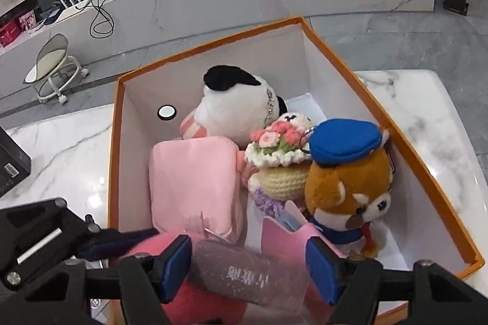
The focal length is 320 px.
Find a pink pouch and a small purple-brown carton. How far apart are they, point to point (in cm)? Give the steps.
Pink pouch: pixel (192, 188), depth ≈ 29.0 cm
Small purple-brown carton: pixel (247, 276), depth ≈ 11.8 cm
Difference across the image ≈ 5.7 cm
Depth difference = 29.0 - 11.8 = 17.2 cm
Total distance = sqrt(difference across the image^2 + depth difference^2) = sqrt(5.7^2 + 17.2^2) = 18.1 cm
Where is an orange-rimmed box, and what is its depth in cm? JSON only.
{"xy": [423, 175], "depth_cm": 17.9}
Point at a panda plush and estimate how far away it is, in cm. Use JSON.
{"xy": [239, 112], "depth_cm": 30.8}
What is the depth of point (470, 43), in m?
1.009
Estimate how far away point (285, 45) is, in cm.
33.4
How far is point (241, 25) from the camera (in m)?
1.360
